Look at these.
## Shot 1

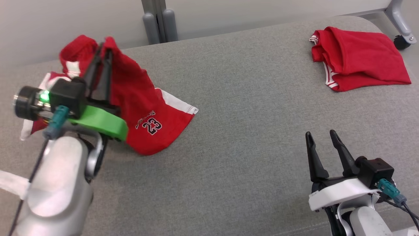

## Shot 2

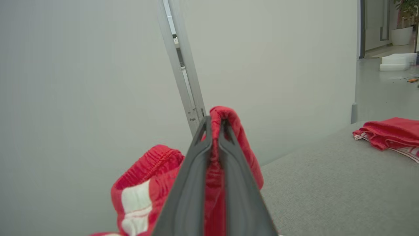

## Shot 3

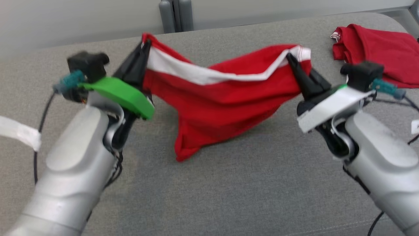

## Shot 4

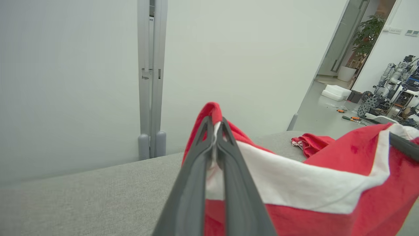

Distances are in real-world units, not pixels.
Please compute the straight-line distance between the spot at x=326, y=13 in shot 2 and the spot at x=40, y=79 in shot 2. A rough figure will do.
around 1164 mm
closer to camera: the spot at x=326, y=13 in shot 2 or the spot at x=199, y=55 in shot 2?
the spot at x=199, y=55 in shot 2
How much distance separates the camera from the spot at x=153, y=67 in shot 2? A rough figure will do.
around 541 mm
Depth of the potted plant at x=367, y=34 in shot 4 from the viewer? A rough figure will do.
around 3702 mm
